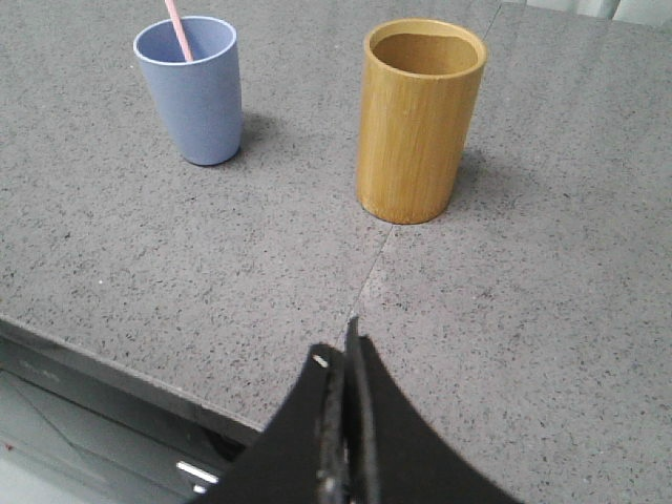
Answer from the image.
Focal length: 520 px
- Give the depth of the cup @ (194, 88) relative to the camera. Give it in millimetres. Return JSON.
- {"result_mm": 396}
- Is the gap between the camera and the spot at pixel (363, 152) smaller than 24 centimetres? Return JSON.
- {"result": false}
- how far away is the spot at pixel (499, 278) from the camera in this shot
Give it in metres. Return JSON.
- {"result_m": 0.38}
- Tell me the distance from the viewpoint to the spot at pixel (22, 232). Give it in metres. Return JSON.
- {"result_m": 0.41}
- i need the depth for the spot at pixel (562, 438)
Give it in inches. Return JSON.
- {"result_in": 12}
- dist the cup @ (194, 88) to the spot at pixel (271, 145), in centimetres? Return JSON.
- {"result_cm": 11}
